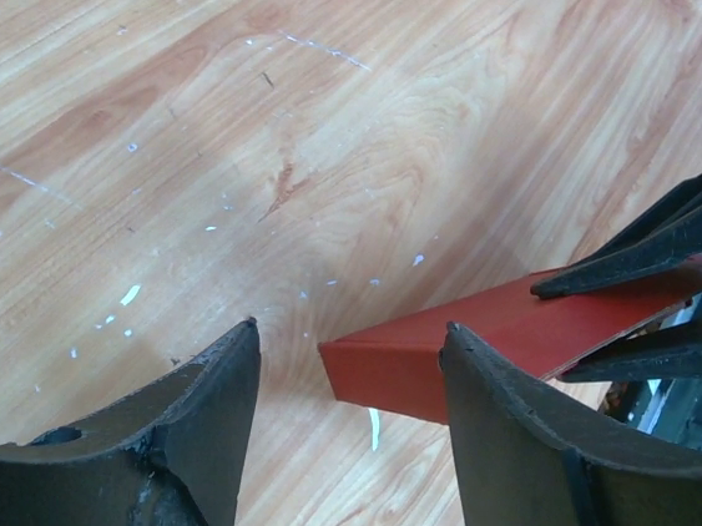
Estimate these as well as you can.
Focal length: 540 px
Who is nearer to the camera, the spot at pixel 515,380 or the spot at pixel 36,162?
spot at pixel 515,380
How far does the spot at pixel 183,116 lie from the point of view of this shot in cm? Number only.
21.0
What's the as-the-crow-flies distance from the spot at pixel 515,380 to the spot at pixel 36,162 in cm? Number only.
17.0
